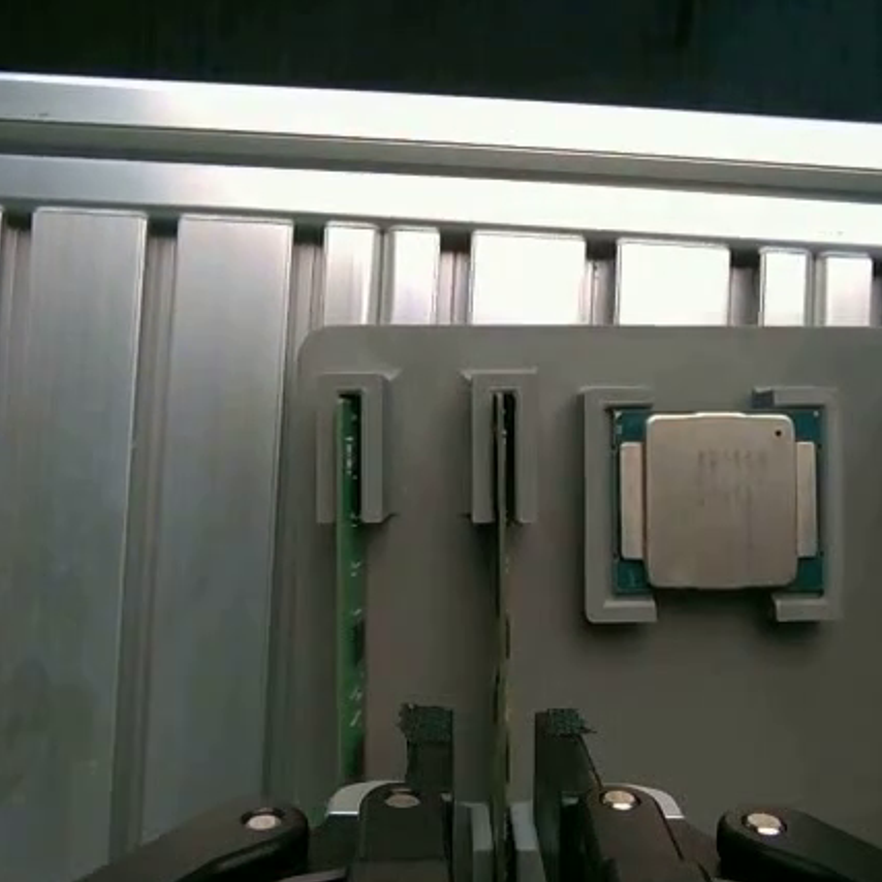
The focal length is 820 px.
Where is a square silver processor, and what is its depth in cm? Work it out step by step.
Location: (719, 471)
Endpoints: (720, 414), (720, 587)
Size in pixels = 587 - 414 = 173 px
Real size ≈ 4.2 cm
Distance from the camera = focal length · real size / size in pixels = 820 · 4.2 / 173 = 19.9 cm
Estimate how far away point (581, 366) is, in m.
0.214
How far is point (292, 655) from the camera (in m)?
0.216
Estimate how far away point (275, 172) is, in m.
0.222
